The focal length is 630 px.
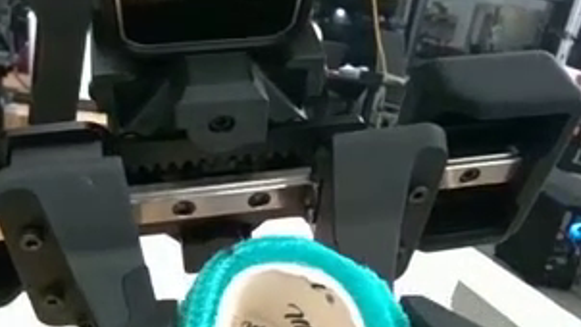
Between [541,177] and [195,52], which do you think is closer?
[195,52]

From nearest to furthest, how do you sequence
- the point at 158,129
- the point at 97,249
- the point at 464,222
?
the point at 97,249 → the point at 158,129 → the point at 464,222

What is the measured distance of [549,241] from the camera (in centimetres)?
344.0

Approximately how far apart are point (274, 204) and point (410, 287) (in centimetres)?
39.5

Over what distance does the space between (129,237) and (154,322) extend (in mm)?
51

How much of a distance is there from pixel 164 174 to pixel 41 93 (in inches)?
16.61

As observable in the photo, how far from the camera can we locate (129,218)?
0.139 metres

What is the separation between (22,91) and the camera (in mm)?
1613

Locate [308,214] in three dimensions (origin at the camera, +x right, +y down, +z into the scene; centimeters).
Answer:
(0.5, 1.4, 17.0)

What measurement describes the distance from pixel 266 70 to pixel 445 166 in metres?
0.051

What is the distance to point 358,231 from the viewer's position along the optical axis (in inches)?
5.81

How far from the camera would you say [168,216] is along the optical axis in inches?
6.39

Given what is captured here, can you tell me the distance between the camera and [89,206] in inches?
5.39

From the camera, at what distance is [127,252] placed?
0.451ft

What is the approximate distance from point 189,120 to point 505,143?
0.082 metres

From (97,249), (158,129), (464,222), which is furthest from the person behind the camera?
(464,222)

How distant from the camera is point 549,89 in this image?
0.534 feet

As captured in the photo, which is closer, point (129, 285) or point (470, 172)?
point (129, 285)

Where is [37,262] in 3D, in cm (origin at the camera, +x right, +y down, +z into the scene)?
(-5.9, 2.3, 14.0)

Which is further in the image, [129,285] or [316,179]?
[316,179]

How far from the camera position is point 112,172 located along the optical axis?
14.0 cm

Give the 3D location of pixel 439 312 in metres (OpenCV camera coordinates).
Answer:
(0.023, 0.024, 0.099)

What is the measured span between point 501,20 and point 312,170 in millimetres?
5249
